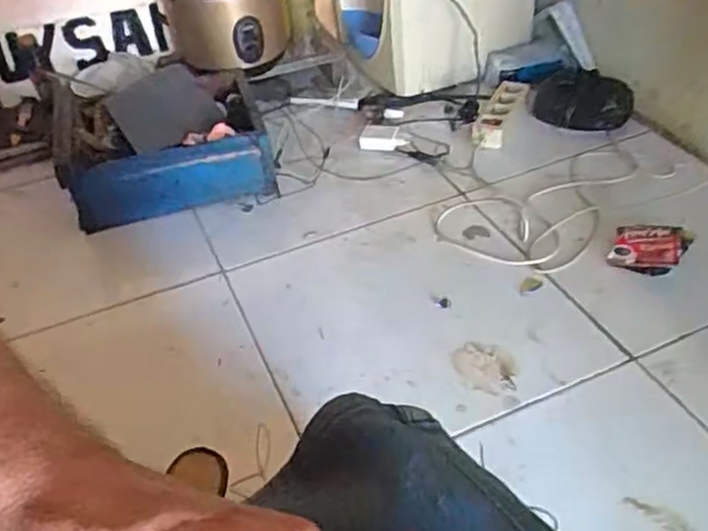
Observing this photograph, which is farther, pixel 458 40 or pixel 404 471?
pixel 458 40

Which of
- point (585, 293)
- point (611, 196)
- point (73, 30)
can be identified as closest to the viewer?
point (585, 293)

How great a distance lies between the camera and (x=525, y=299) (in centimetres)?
91.1

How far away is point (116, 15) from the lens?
4.417 ft

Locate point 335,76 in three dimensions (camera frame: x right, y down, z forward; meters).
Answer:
(-0.037, -0.374, 1.395)

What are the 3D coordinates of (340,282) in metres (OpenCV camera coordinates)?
(-0.018, 0.023, 0.989)

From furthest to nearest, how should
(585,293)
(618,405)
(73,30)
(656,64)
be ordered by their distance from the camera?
(73,30)
(656,64)
(585,293)
(618,405)

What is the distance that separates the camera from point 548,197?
3.557 feet

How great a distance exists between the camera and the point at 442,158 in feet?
3.854

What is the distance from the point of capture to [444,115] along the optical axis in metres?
1.254

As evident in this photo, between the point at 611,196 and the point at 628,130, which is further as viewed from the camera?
the point at 628,130

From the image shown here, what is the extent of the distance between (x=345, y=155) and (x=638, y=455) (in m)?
0.677

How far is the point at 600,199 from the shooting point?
1057 mm

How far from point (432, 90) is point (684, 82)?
0.435 metres

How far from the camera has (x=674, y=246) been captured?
0.935 m

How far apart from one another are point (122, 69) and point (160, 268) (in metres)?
0.514

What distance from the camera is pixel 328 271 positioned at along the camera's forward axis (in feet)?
3.294

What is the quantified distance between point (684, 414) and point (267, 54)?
0.916 m

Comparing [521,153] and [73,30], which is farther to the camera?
[73,30]

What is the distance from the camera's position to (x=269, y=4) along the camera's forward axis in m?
1.218

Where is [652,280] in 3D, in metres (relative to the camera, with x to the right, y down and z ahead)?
(0.390, 0.019, 0.921)

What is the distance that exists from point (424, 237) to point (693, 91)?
0.526 m

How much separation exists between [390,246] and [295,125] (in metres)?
0.351
